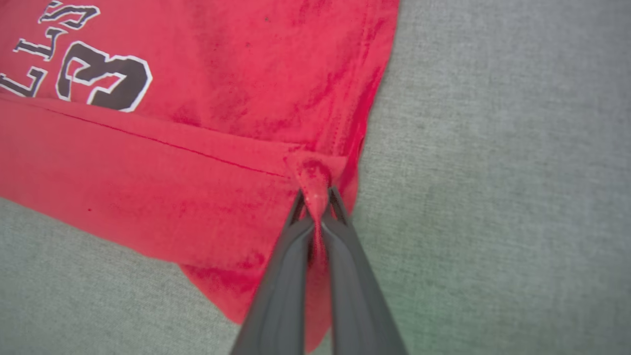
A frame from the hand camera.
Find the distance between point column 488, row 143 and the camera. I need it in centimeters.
11.1
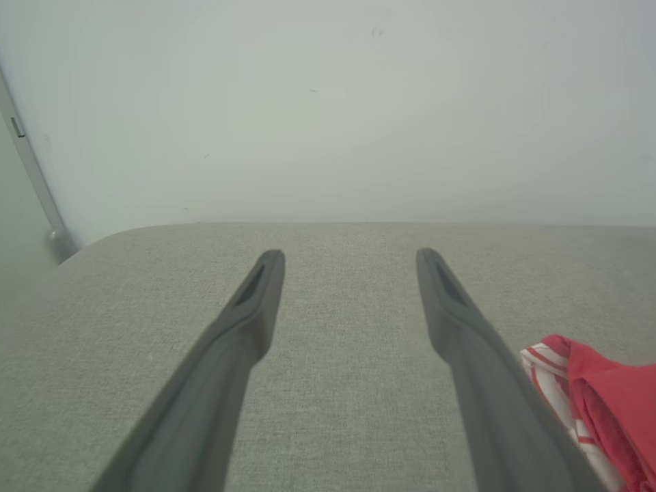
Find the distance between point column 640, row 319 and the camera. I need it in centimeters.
27.2
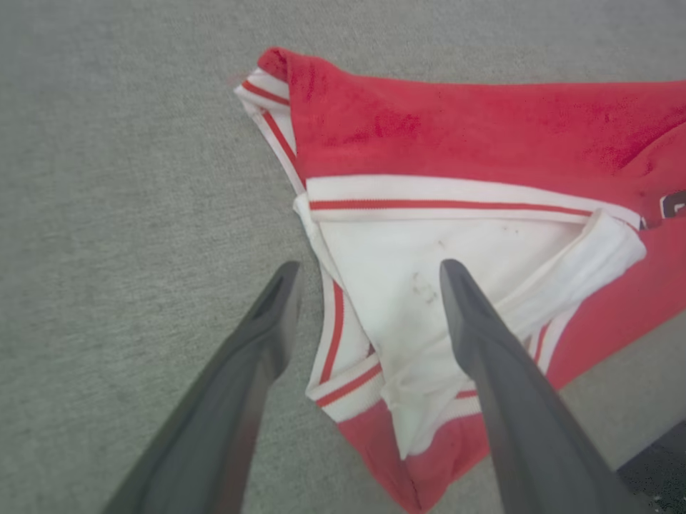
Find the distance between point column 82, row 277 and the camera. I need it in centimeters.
14.6
